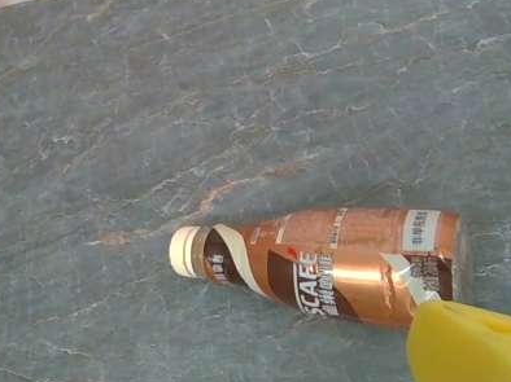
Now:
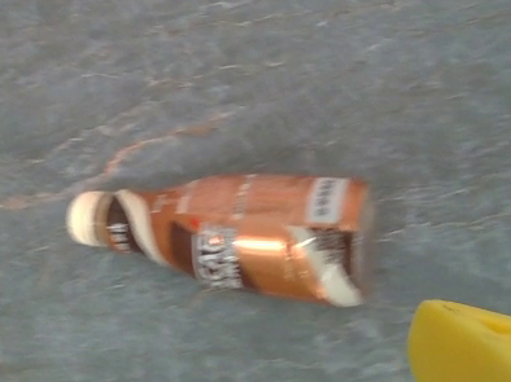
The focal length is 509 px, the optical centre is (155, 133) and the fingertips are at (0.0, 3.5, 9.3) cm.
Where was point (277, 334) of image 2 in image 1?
[376, 364]
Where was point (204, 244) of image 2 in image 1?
[303, 271]
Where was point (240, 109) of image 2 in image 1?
[326, 150]
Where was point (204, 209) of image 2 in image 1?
[300, 239]
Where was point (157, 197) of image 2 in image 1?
[253, 230]
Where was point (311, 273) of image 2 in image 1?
[410, 300]
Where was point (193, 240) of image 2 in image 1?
[293, 267]
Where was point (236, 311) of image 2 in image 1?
[332, 341]
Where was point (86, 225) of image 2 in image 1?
[185, 257]
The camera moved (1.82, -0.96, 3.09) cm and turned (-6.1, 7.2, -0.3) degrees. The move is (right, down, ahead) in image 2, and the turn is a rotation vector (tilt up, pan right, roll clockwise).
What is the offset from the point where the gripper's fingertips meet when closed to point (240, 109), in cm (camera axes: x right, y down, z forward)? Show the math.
In image 1: (326, 150)
Lens distortion: small
Without the rotation = (326, 150) rotated by (6.1, -7.2, 0.3) degrees = (258, 97)
Disparity in x = 258 − 240 = 18 px
Pixels from centre = 258 − 155 = 103 px
Depth = (focal length × move right − pixels from centre × move ahead) ÷ disparity = (509 × 1.82 − 103 × 3.09) ÷ 18 = (926.38 − 318.27) ÷ 18 = 608.11 ÷ 18 = 33.8 cm
Right of the camera = (x − centre x) × depth ÷ focal length = (240 − 155) × 33.8 ÷ 509 = 5.6 cm
Down from the camera = (y − centre y) × depth ÷ focal length = (109 − 133) × 33.8 ÷ 509 = -1.6 cm
From the fingertips = (right, down, depth) − fingertips = (5.6, -1.6, 33.8) − (0.0, 3.5, 9.3) = (5.6, -5.1, 24.5) cm
If I closed now, would that point be between the fingertips? no
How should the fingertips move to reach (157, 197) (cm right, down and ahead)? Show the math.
In image 1: (253, 230)
Lens distortion: small
Without the rotation = (253, 230) rotated by (6.1, -7.2, 0.3) degrees = (187, 174)
Disparity in x = 187 − 157 = 30 px
Pixels from centre = 187 − 155 = 32 px
Depth = (focal length × move right − pixels from centre × move ahead) ÷ disparity = (509 × 1.82 − 32 × 3.09) ÷ 30 = (926.38 − 98.88) ÷ 30 = 827.5 ÷ 30 = 27.6 cm
Right of the camera = (x − centre x) × depth ÷ focal length = (157 − 155) × 27.6 ÷ 509 = 0.1 cm
Down from the camera = (y − centre y) × depth ÷ focal length = (197 − 133) × 27.6 ÷ 509 = 3.5 cm
From the fingertips = (right, down, depth) − fingertips = (0.1, 3.5, 27.6) − (0.0, 3.5, 9.3) = (0.1, 0.0, 18.3) cm
If I closed now, would that point be between the fingertips? no
